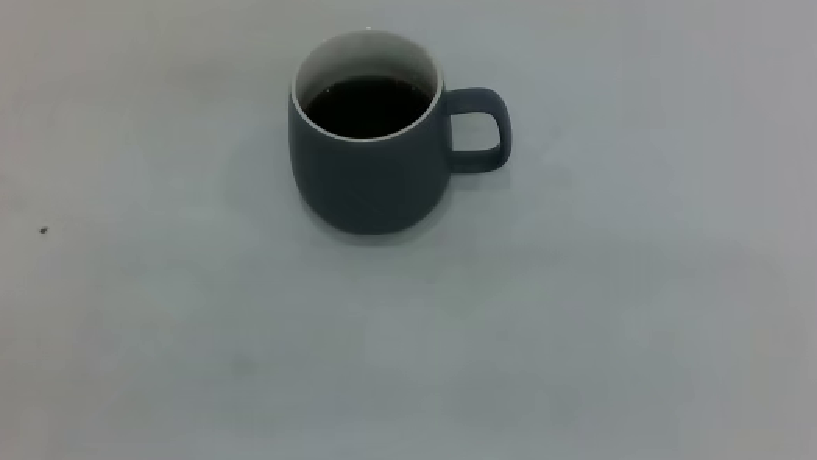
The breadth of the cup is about 105 mm.
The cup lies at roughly 518 mm from the camera.
